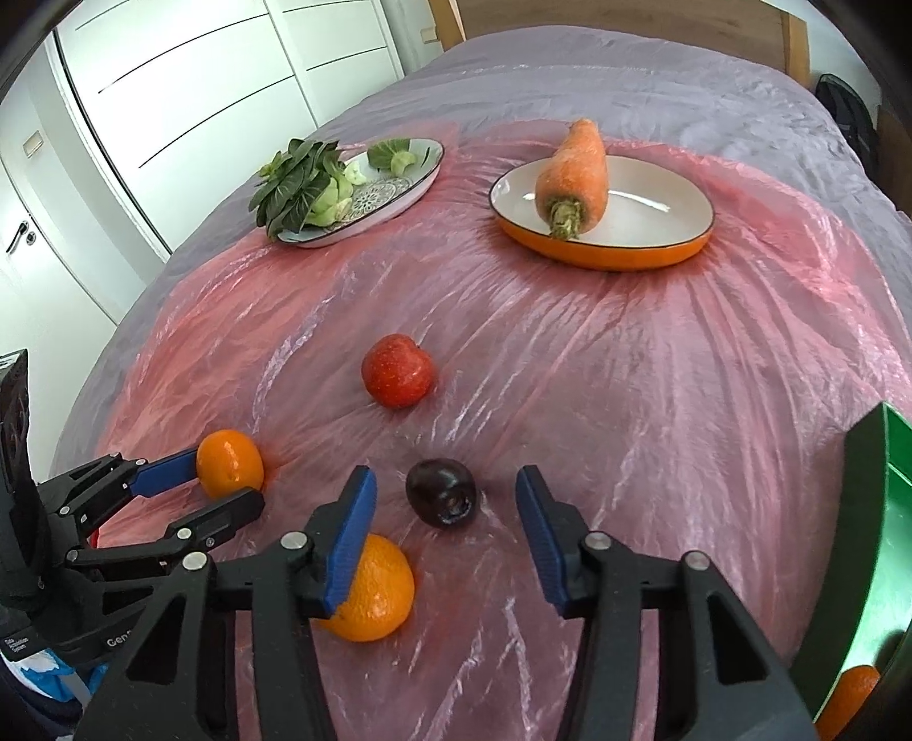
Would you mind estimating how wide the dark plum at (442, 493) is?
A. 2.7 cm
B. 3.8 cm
A
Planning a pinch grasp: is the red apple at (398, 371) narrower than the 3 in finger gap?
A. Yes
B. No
A
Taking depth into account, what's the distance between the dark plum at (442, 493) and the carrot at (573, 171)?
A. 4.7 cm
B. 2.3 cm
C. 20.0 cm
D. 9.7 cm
C
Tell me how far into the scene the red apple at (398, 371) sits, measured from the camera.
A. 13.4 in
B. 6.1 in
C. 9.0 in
B
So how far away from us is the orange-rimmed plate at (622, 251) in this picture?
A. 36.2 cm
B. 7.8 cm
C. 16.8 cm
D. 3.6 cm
C
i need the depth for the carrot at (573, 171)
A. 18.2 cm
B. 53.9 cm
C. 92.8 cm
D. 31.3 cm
A
